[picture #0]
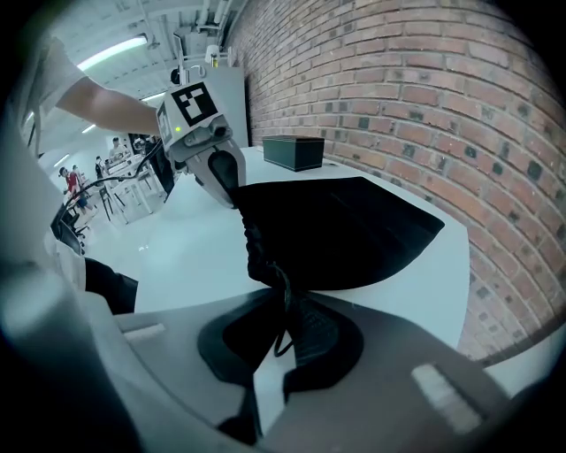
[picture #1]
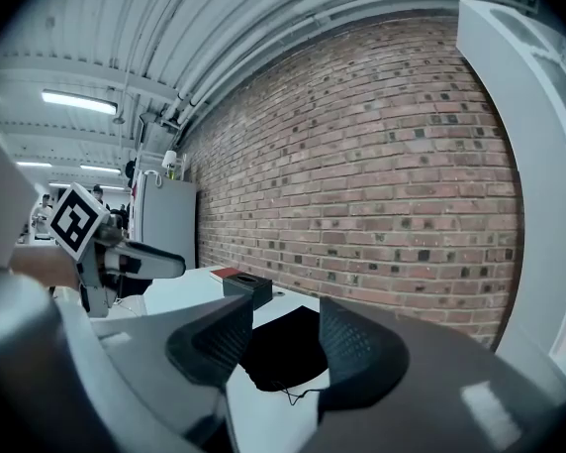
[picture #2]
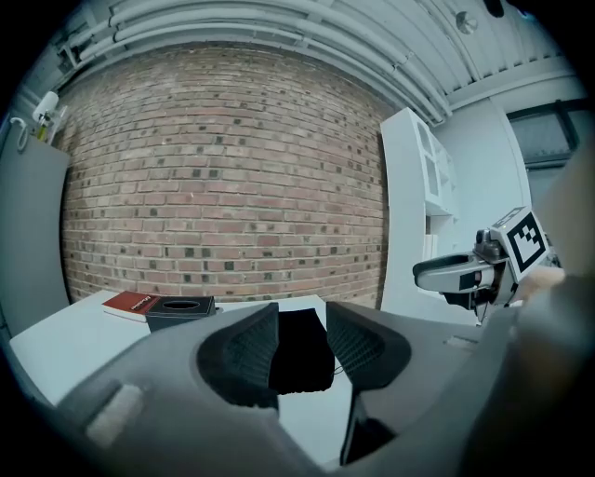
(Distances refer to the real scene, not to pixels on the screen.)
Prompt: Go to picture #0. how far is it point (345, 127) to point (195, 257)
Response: about 0.616 metres

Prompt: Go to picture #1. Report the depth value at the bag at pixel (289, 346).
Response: about 0.340 metres

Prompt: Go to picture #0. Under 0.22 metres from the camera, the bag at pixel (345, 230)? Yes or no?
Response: yes

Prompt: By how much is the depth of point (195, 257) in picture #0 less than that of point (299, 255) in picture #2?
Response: 0.552 metres

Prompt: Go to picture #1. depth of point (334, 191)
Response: about 0.619 metres

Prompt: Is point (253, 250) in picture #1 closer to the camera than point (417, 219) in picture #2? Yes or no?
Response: no

